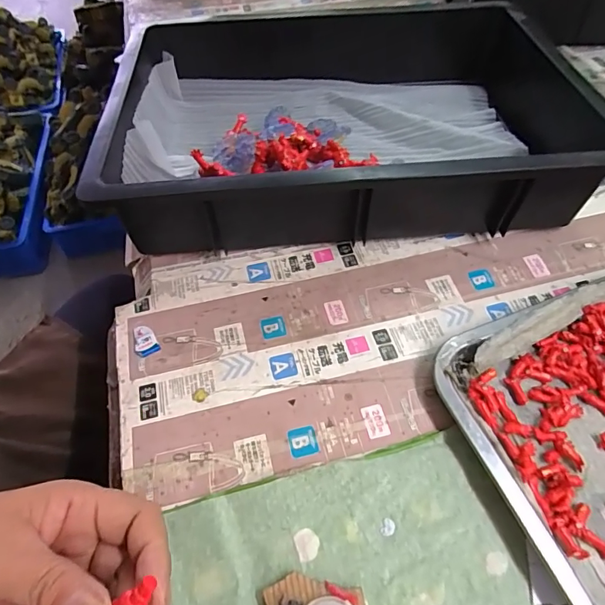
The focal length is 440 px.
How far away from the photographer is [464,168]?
0.337m

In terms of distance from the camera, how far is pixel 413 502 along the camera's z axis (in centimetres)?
29.9

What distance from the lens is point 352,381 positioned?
0.343 m

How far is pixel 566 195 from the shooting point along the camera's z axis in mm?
379

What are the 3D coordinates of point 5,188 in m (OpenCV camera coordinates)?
(-0.908, -0.348, 1.297)

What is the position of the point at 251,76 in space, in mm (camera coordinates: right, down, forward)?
(-67, -290, 549)

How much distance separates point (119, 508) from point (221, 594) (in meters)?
0.088

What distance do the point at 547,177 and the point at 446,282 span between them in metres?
0.113

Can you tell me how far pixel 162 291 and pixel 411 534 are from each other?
268 millimetres

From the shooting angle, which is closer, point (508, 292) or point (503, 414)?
point (503, 414)

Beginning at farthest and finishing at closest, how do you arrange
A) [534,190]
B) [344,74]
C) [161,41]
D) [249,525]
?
[344,74]
[161,41]
[534,190]
[249,525]

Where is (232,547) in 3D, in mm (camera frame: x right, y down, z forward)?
(-45, 153, 281)

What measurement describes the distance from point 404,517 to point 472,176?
25.1 cm

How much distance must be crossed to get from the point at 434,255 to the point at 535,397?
5.80 inches

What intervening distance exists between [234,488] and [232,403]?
6.0 cm

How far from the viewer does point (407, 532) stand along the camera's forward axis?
0.950 ft

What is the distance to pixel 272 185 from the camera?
32.6 centimetres

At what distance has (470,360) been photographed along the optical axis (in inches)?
13.30

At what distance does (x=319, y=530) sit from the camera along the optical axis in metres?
0.289

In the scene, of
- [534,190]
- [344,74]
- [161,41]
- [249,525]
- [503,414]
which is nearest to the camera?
[249,525]

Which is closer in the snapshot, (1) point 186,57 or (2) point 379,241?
(2) point 379,241

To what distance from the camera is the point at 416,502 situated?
0.299 meters

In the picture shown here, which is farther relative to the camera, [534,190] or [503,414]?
[534,190]
